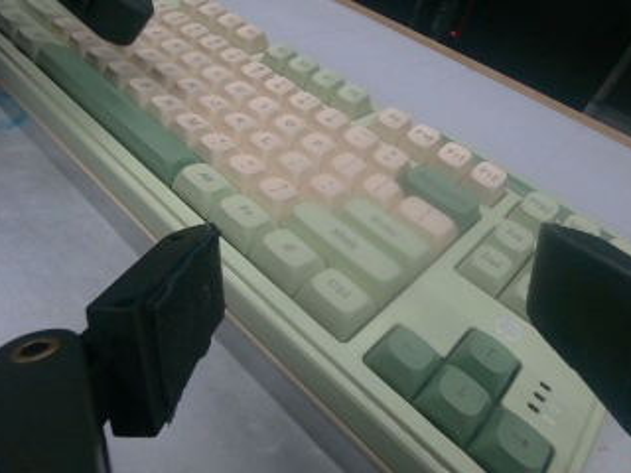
How far is the keyboard at column 300, row 198 from where the picture was taken, in centimeters? It's 17.3 cm away.
What's the distance to the arrow keys at column 458, row 379 from the camera position, in centimeters? It's roughly 12.3 cm from the lens.
Give me the range from the camera to the spot at column 387, row 424. Report lengths in centimeters. Looks like 12.0 cm.
Looking at this photo, what's the depth of the spot at column 537, row 81, in centimeters? I'd estimate 147.0 cm.
